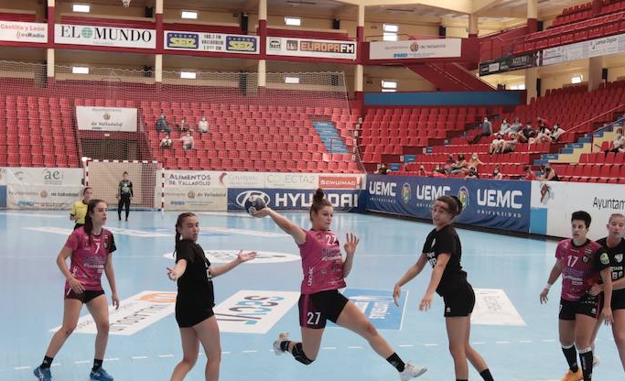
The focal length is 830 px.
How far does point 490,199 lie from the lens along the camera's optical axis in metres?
28.1

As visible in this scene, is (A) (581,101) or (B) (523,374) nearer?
(B) (523,374)

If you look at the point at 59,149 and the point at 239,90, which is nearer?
the point at 59,149

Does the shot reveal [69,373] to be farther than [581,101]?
No

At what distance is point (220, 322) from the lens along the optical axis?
11.0 m

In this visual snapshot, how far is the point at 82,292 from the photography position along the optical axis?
25.2 feet

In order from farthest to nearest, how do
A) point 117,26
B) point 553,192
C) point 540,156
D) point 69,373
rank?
point 117,26, point 540,156, point 553,192, point 69,373

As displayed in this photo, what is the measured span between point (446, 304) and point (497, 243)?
55.0 feet

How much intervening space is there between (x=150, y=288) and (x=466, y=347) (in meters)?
7.52

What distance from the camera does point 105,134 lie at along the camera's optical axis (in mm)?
39371

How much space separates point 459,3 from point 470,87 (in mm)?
4500

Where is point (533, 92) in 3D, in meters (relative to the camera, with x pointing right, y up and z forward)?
(11.24, 4.92, 43.21)

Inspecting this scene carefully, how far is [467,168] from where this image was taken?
32.7 m

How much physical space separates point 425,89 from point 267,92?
1019cm

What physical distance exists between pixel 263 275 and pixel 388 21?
3553cm

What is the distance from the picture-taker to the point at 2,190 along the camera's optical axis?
3441 cm

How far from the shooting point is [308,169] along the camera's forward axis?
38.7 m

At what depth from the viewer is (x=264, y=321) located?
11172mm

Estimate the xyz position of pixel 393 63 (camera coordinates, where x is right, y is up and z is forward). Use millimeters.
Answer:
(4332, 6767, 45291)

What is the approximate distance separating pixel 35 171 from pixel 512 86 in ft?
89.2

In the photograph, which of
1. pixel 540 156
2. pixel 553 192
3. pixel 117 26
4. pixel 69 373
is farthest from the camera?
pixel 117 26

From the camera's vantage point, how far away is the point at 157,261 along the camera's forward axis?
55.9ft

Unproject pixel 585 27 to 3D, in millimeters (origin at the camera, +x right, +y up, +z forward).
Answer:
(11267, 6693, 35418)
